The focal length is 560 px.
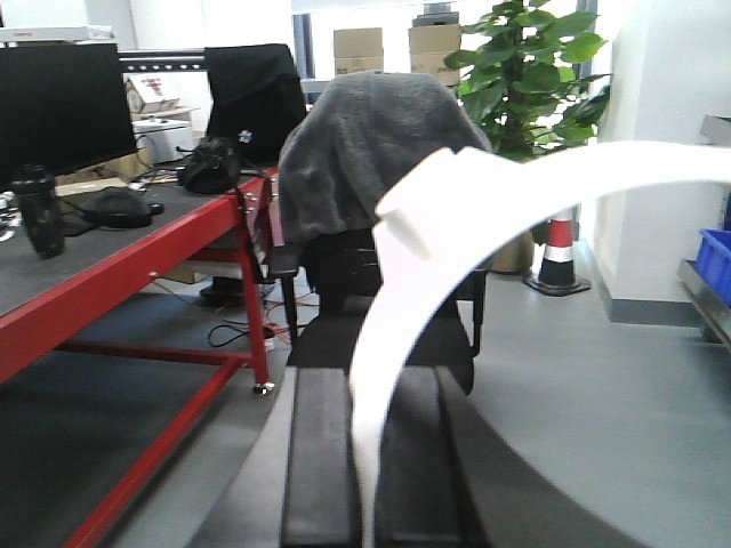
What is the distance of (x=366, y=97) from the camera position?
5.380 feet

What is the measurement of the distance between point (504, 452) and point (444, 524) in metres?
0.013

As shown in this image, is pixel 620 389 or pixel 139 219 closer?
pixel 139 219

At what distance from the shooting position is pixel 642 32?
204.4 cm

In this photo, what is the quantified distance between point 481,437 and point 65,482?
6.304 ft

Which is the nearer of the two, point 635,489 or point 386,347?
point 386,347

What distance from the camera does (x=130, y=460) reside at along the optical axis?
5.707 ft

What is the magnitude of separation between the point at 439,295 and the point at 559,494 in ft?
0.111

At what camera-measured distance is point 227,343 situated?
2362mm

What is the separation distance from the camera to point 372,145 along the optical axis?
1645 millimetres

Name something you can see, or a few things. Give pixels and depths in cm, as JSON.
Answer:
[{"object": "white curved PVC pipe", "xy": [399, 308], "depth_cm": 9.2}]

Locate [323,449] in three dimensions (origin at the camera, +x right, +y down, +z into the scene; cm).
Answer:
(-0.6, 2.9, 8.5)

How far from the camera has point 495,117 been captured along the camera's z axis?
8.432 ft

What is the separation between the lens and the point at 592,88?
2794 mm

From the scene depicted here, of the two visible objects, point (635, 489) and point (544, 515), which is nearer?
point (544, 515)

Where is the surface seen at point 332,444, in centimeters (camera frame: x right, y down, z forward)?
(-0.4, 2.8, 8.6)

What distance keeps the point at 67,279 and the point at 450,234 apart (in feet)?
4.013

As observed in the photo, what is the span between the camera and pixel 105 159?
1.551 m
